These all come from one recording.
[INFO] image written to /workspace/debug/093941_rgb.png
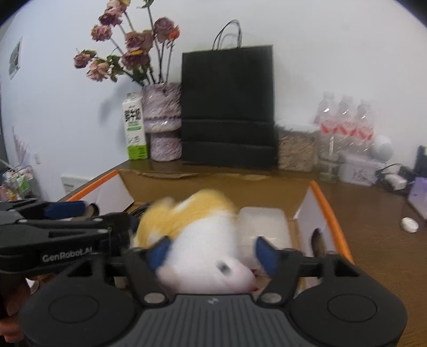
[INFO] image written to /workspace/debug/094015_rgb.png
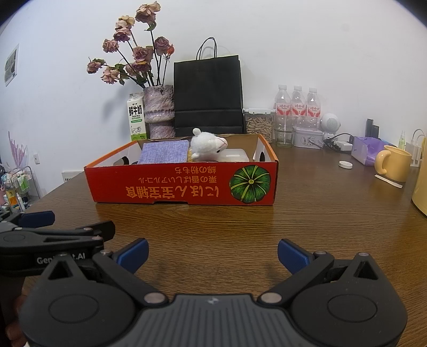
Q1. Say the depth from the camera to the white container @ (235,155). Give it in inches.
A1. 15.5 inches

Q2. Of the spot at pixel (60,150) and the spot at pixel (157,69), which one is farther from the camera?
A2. The spot at pixel (60,150)

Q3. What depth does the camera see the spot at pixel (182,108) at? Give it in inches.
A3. 27.5 inches

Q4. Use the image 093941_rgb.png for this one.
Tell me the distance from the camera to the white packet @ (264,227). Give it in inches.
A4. 8.7 inches

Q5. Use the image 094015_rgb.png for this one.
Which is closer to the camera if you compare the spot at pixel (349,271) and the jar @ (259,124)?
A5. The spot at pixel (349,271)

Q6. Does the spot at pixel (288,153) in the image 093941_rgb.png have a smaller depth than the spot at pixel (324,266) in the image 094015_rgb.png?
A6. Nope

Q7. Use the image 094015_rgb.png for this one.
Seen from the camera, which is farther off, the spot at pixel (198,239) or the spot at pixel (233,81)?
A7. The spot at pixel (233,81)

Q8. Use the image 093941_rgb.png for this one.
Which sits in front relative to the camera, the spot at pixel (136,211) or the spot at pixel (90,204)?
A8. The spot at pixel (90,204)

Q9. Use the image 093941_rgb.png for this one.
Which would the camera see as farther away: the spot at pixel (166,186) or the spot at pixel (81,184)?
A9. The spot at pixel (81,184)

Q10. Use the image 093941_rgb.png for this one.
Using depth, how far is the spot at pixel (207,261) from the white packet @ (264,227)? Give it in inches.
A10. 5.1 inches

